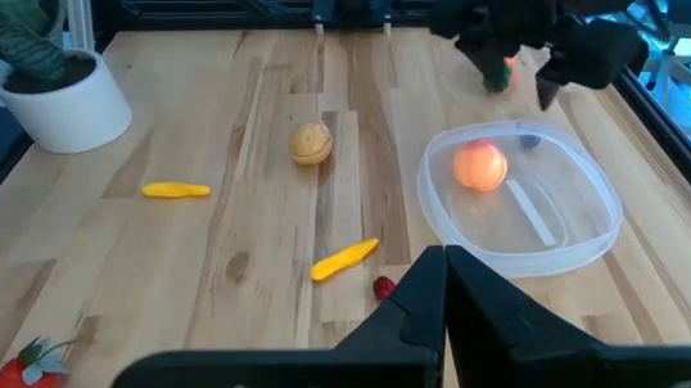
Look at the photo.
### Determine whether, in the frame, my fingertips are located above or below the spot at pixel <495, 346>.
above

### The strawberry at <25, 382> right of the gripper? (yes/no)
no

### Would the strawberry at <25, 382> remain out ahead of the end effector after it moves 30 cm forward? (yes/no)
no

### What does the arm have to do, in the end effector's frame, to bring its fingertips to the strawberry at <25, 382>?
left: 26.4 cm, then down: 15.8 cm, then forward: 11.7 cm

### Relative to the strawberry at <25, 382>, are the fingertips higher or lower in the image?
higher

